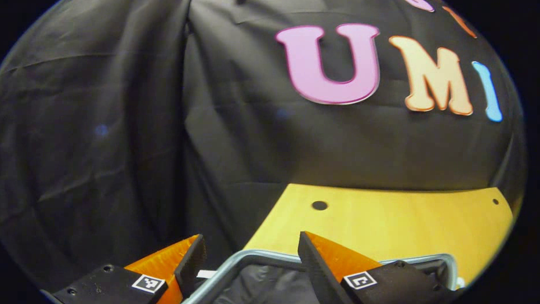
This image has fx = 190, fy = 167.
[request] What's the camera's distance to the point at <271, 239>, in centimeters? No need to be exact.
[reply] The camera is 42 centimeters from the point at <271, 239>.
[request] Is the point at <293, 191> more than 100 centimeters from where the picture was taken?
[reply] no
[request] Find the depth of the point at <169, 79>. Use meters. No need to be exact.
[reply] Around 0.60 meters.
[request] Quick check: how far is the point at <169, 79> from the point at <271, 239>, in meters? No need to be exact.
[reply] The distance is about 0.73 meters.
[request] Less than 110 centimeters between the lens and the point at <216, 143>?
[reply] yes
